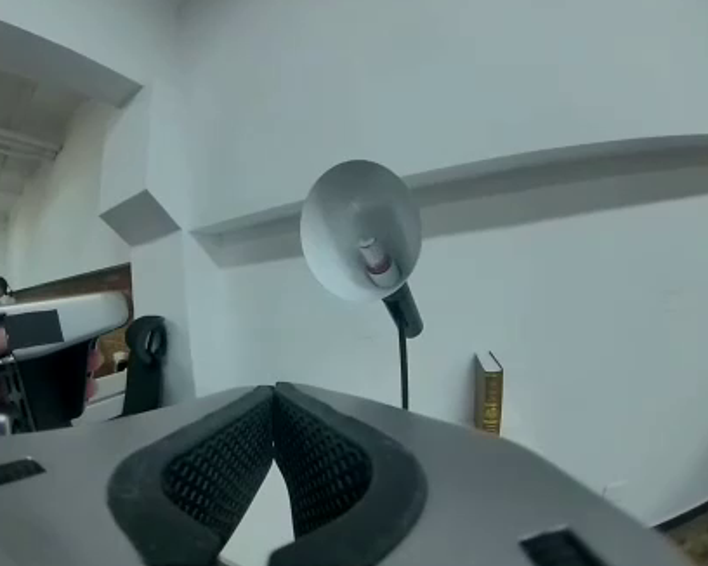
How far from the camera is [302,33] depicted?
2.280ft

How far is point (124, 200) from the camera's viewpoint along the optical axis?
707 millimetres

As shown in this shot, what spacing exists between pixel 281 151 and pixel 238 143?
7.68 inches

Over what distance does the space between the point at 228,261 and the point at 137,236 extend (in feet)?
1.435

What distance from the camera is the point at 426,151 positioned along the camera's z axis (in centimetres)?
64.3

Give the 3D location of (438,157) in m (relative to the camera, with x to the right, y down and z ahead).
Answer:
(0.225, -0.310, 0.637)

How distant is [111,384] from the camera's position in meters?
0.896

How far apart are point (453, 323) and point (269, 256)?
2.167 feet

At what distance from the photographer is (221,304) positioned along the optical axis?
974 mm

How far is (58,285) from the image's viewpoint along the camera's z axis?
1471mm

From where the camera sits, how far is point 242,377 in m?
0.986

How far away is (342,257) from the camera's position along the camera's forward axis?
13.80 inches

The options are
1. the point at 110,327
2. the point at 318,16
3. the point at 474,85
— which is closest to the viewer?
the point at 110,327

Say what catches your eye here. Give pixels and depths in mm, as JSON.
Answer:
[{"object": "small book", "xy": [490, 393], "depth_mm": 642}, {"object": "shade", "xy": [360, 226], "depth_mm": 333}]

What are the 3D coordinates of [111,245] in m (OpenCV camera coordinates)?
(-1.368, -0.190, 1.082)

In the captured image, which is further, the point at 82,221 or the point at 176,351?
the point at 82,221

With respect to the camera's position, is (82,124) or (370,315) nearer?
(370,315)

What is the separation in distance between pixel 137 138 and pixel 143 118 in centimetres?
8.5
